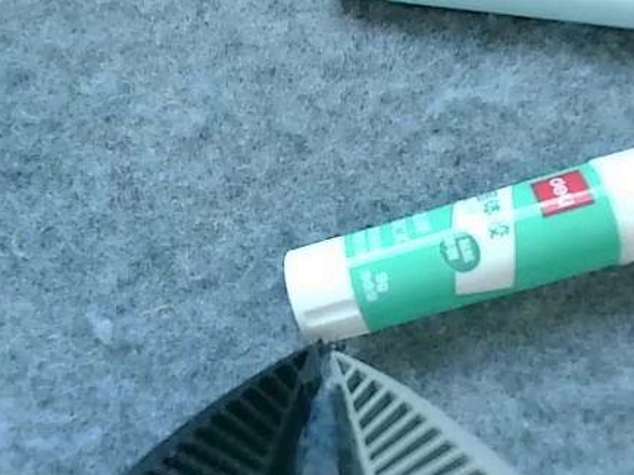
Q1. Quick one: depth of the point at <534, 24>? Tell me briefly.
A1. 159 mm.

Q2. Range to the point at <425, 136>? Tell me briefly.
A2. Roughly 160 mm from the viewpoint.

Q3. Depth to the point at <253, 224>, please. Tell me briefly.
A3. That's 165 mm.

Q4. Of the point at <186, 338> and the point at <422, 222>, which has the smaller depth? Tell me briefly.
A4. It looks like the point at <422, 222> is nearer.

